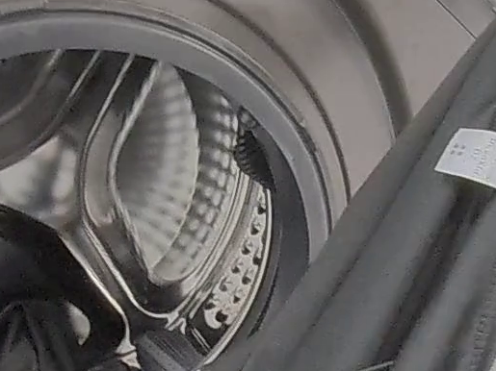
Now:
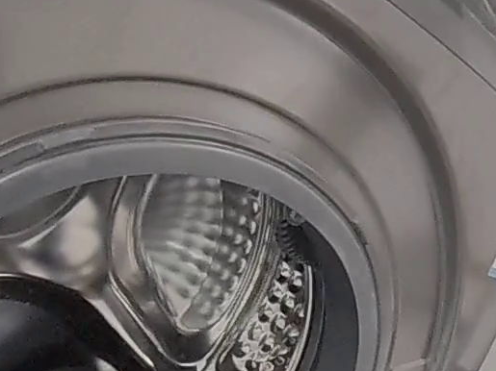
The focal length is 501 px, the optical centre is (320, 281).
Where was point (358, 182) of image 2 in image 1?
[308, 87]
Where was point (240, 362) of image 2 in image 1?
[210, 316]
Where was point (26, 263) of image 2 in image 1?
[1, 195]
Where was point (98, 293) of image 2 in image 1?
[72, 235]
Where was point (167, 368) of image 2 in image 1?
[137, 318]
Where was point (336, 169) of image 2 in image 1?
[284, 70]
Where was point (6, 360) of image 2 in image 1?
out of view
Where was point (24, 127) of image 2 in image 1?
out of view
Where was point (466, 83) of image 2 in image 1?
[420, 2]
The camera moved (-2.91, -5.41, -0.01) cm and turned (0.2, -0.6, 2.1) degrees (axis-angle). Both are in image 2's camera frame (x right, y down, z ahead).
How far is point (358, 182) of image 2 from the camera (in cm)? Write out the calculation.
Same point in image 1: (308, 87)
Lens distortion: too large to triangulate
Estimated depth ~ 27.5 cm
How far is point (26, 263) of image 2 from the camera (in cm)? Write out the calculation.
Same point in image 1: (1, 195)
Lens distortion: too large to triangulate
Estimated depth ~ 45.1 cm
